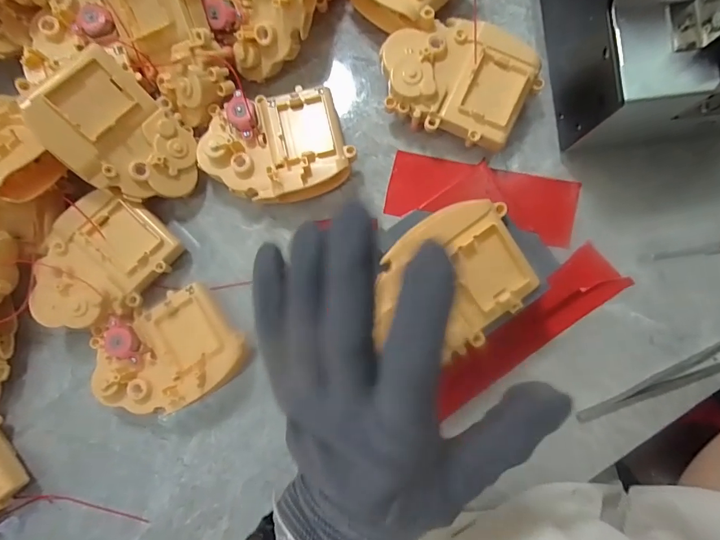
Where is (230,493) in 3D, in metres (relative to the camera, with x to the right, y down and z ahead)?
(-0.093, 0.161, 0.304)

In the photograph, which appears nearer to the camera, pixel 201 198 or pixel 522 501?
pixel 522 501

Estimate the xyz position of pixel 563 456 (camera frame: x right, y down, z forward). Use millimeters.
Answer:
(138, 126, 284)

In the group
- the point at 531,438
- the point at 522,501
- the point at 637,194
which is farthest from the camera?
the point at 637,194

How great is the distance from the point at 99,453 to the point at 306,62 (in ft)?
1.067

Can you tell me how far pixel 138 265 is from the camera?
28.5cm

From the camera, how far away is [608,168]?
0.301 meters

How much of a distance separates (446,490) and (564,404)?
0.058 meters

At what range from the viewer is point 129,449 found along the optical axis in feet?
1.009

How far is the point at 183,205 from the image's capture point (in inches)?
12.47

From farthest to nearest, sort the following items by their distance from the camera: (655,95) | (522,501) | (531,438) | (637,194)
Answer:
(637,194) > (522,501) > (655,95) > (531,438)

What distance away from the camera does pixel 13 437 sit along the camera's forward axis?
31.4 cm

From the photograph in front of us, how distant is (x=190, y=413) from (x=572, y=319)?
0.912 ft

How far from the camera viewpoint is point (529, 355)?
0.291m

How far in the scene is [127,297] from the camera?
0.287 meters

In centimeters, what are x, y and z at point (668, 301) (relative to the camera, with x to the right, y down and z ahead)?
(21.3, 2.2, 28.9)

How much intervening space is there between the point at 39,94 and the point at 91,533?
302mm

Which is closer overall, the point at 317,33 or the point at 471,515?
the point at 471,515

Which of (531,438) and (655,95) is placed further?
(655,95)

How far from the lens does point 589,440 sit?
28.6 centimetres

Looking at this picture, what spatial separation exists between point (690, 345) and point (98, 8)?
466 mm

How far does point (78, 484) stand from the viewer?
0.312 meters
